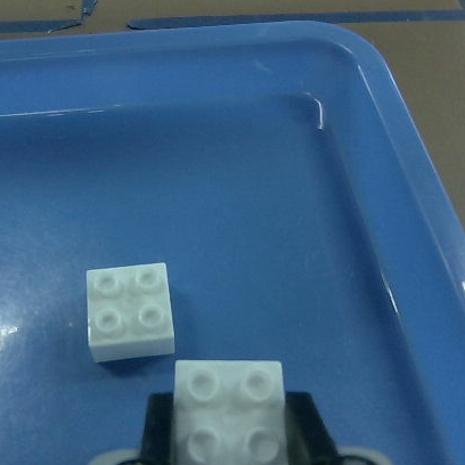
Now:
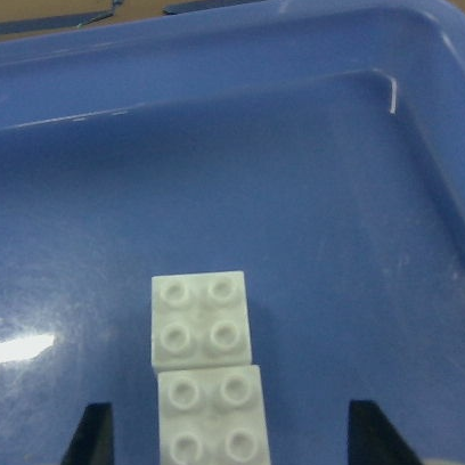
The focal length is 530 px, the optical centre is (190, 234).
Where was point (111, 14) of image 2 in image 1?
[79, 23]
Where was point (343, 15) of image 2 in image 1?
[280, 44]
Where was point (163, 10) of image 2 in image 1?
[127, 24]
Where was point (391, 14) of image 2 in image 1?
[321, 47]
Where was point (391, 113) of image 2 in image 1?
[319, 129]
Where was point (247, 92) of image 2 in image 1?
[195, 104]
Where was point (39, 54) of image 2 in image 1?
[10, 55]
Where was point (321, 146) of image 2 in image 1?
[254, 156]
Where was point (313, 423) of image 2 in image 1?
hidden
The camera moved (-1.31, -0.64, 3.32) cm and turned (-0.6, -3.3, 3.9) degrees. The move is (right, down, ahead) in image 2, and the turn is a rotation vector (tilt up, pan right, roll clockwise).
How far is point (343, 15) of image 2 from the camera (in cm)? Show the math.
Same point in image 1: (280, 44)
Lens distortion: small
Without the rotation = (280, 44) rotated by (0.6, 3.3, -3.9) degrees = (299, 29)
Parallax in x = 299 - 343 = -44 px
Pixels from centre = 299 - 190 = 109 px
Depth = (focal length * move right - pixels from centre * move ahead) / parallax = (530 * (-1.31) - 109 * 3.32) / (-44) = (-694.3 - 361.88) / (-44) = -1056.18 / (-44) = 24.0 cm
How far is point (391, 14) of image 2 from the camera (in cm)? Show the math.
Same point in image 1: (321, 47)
Lens distortion: small
Without the rotation = (321, 47) rotated by (0.6, 3.3, -3.9) degrees = (341, 28)
Parallax in x = 341 - 391 = -50 px
Pixels from centre = 341 - 190 = 151 px
Depth = (focal length * move right - pixels from centre * move ahead) / parallax = (530 * (-1.31) - 151 * 3.32) / (-50) = (-694.3 - 501.32) / (-50) = -1195.62 / (-50) = 23.9 cm
